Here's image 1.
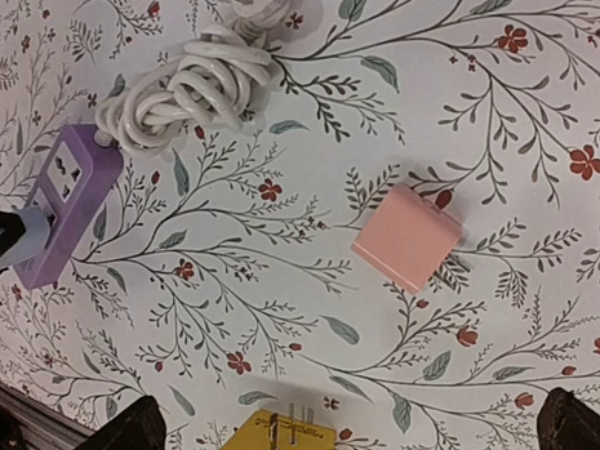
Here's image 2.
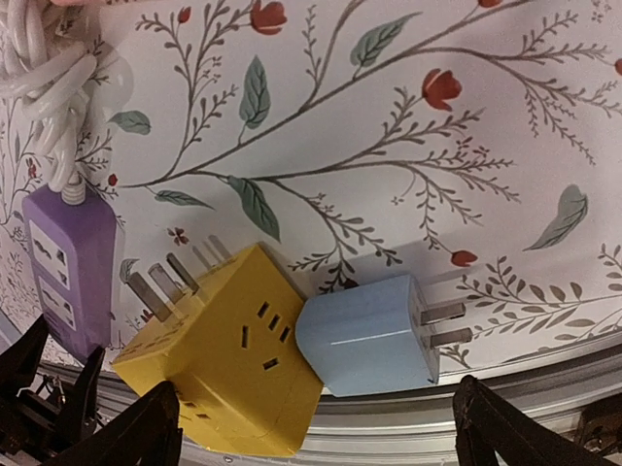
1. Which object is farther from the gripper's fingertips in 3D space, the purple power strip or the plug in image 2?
purple power strip
